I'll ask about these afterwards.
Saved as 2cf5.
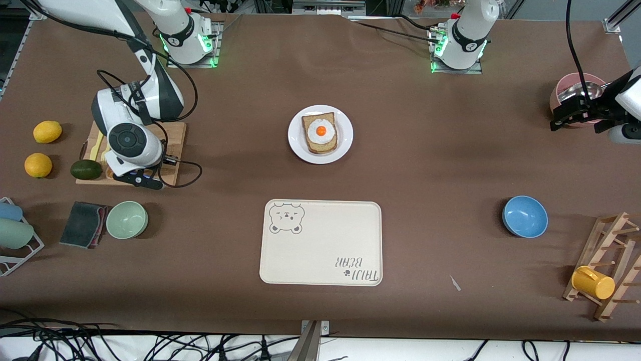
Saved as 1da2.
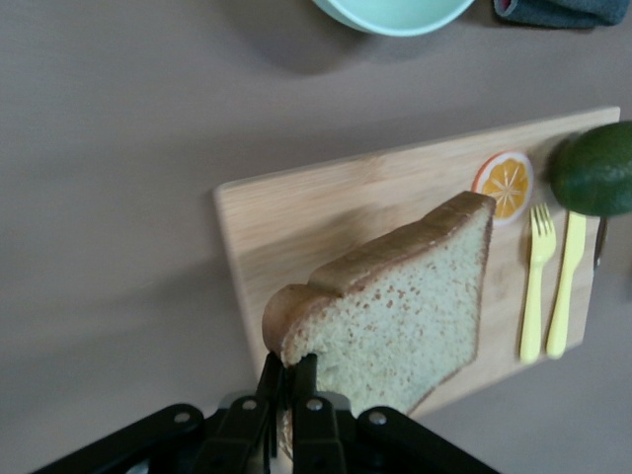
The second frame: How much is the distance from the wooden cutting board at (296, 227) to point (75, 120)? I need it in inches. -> Somewhere around 5 inches.
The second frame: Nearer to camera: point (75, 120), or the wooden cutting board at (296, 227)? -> Should be point (75, 120).
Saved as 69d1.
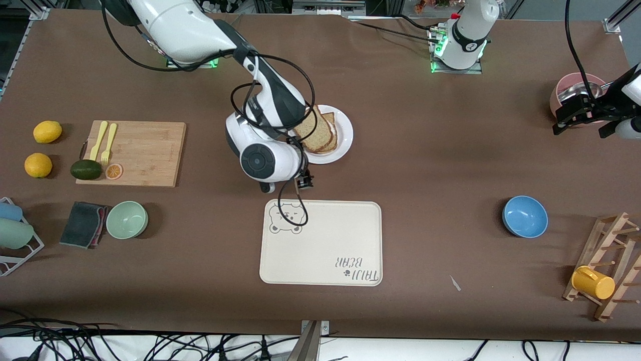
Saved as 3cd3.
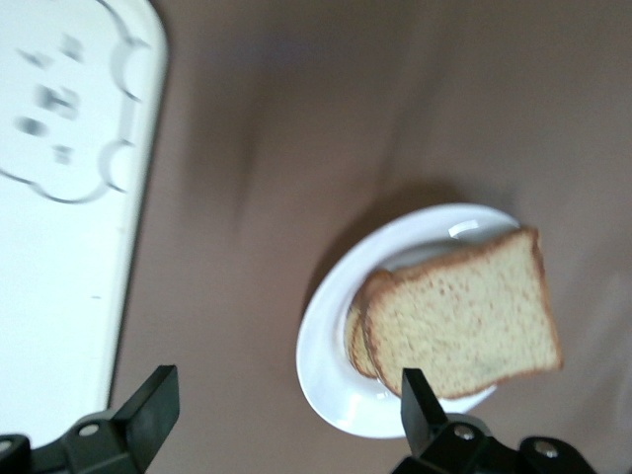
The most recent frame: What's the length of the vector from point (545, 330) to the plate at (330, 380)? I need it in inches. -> Straight line: 7 inches.
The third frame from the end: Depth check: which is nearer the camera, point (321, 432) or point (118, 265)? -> It's point (321, 432).
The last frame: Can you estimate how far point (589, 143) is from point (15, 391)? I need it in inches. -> The distance is about 19 inches.
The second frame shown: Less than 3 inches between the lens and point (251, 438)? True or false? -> false
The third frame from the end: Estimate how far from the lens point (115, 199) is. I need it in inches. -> About 8 inches.
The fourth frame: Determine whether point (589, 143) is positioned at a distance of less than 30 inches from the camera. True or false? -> true
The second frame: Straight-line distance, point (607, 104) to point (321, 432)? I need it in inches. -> I get 14 inches.
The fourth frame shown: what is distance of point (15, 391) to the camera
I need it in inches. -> Close to 10 inches.
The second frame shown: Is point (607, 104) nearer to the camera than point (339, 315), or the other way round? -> I'd say point (339, 315).
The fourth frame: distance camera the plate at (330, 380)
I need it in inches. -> Somewhere near 12 inches.
